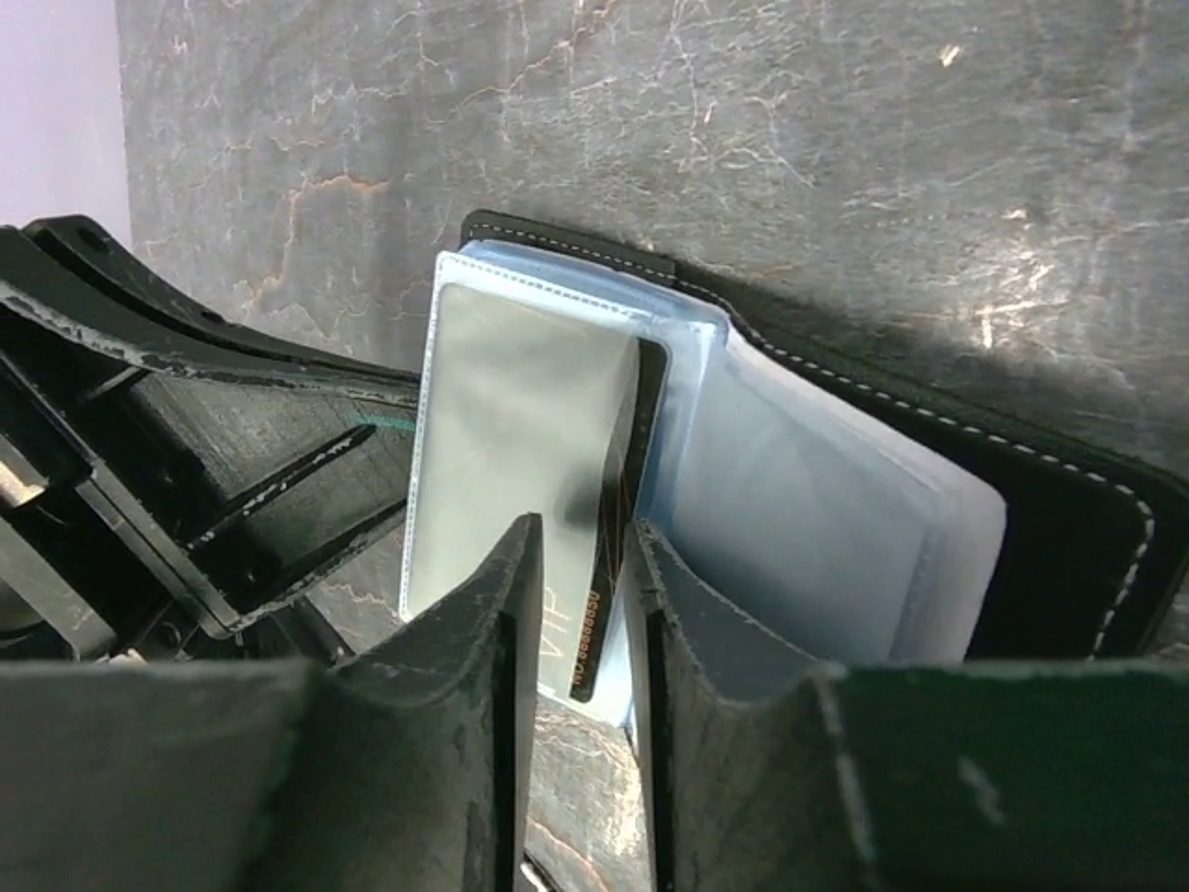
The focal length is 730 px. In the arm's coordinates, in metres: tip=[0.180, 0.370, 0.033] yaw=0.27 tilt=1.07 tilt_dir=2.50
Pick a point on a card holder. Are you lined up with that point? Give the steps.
Card holder: pixel (1087, 577)
Going straight down, the gripper lands at: (594, 531)
Error right in the image: about 0.086 m
Error up in the image: about 0.006 m, after correcting for the viewing angle (in raw pixels, the point is below the landing spot)
Image right, in the arm's axes = (cos(yaw), sin(yaw)) = (cos(0.27), sin(0.27)) = (0.964, 0.267)
Image up, in the arm's axes = (-sin(yaw), cos(yaw)) = (-0.267, 0.964)
Move = error right * image right + error up * image up = 0.086 * (0.964, 0.267) + 0.006 * (-0.267, 0.964) = (0.081, 0.029) m
Goal = tip + move = (0.180, 0.370) + (0.081, 0.029) = (0.261, 0.399) m
Length of the move = sqrt(0.081^2 + 0.029^2) = 0.086 m
Lined up (within 0.02 m)? 0.086 >= 0.02, so no
